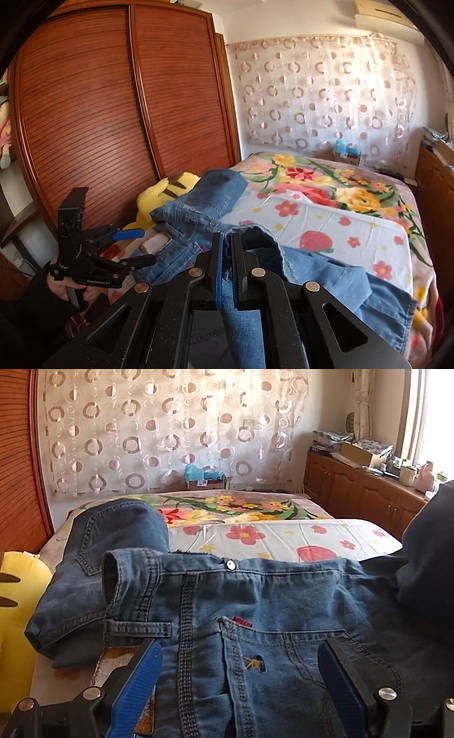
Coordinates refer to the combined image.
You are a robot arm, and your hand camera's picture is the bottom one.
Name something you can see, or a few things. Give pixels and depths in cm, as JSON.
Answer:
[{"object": "bed", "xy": [285, 538], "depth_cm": 43.3}, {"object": "back pocket", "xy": [285, 693], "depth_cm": 16.3}, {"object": "waistband", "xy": [246, 570], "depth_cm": 24.6}]

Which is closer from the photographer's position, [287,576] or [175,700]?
[175,700]

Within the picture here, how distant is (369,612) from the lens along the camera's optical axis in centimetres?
25.3

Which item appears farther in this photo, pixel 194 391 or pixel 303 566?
pixel 194 391

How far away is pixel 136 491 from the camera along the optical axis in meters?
1.894

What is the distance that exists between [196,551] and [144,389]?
5.752ft

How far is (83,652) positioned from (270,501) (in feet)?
4.393

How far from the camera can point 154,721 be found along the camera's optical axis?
13.5cm

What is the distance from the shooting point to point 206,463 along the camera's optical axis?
76.84 inches

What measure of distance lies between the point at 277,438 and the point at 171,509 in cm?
125.8

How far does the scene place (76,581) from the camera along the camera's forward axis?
24.3 centimetres

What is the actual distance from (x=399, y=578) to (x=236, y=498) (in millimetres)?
1183

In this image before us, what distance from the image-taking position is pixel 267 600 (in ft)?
0.802

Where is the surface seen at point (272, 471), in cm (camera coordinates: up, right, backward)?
(71.5, 38.2, -208.9)

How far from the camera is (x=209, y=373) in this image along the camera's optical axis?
5.128 ft

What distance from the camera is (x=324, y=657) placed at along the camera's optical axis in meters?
0.097

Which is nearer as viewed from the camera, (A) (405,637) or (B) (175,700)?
(B) (175,700)

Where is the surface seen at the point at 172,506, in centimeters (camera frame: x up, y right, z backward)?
(23.8, -27.2, -123.0)
